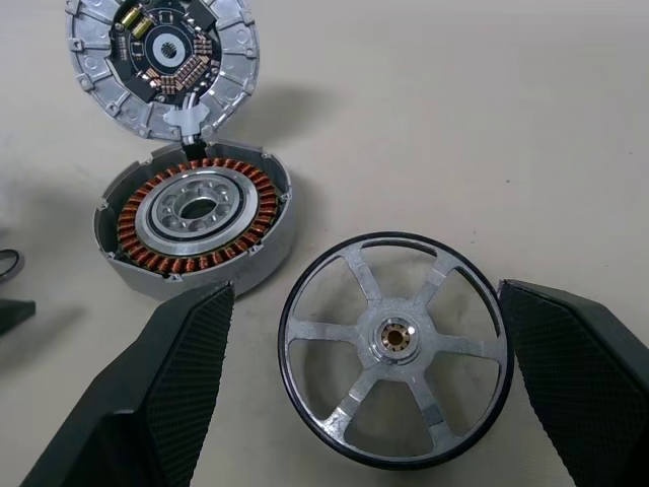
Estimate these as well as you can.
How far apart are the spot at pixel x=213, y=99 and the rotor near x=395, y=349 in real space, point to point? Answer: Close to 0.161 meters.
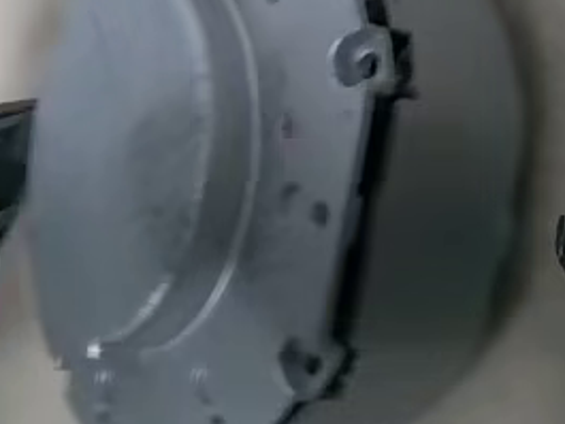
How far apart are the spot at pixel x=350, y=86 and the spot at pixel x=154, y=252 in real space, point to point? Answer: Close to 0.039 meters.
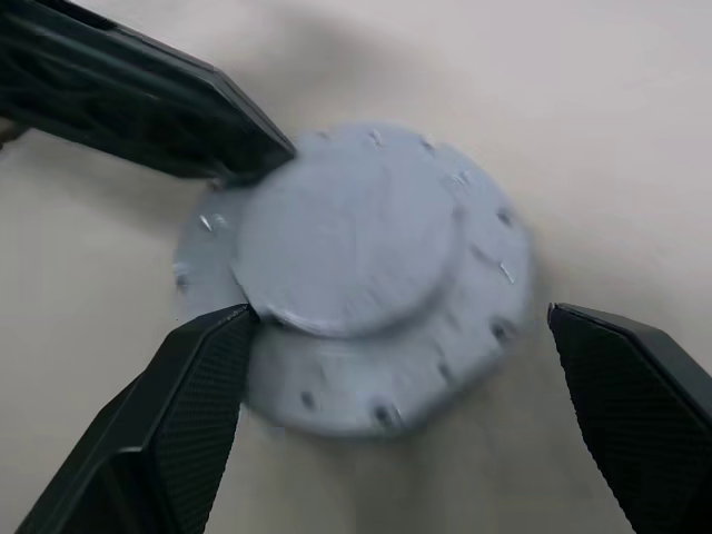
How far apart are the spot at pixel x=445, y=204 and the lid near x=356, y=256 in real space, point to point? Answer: Close to 0.027 meters.
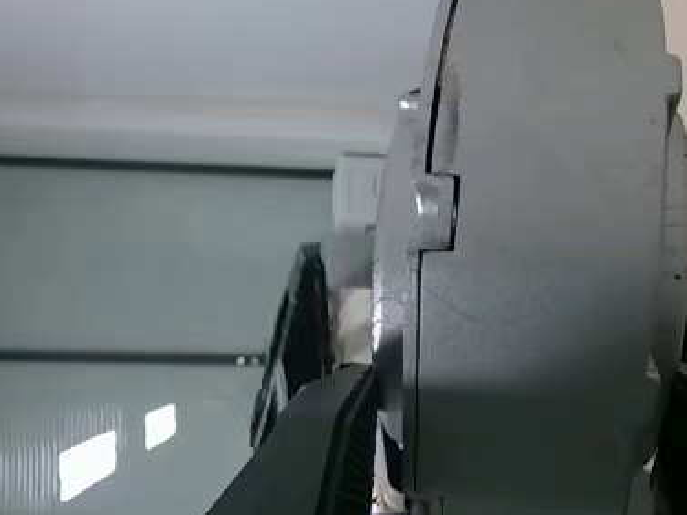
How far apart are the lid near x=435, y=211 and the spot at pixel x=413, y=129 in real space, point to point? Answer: Close to 0.012 meters.
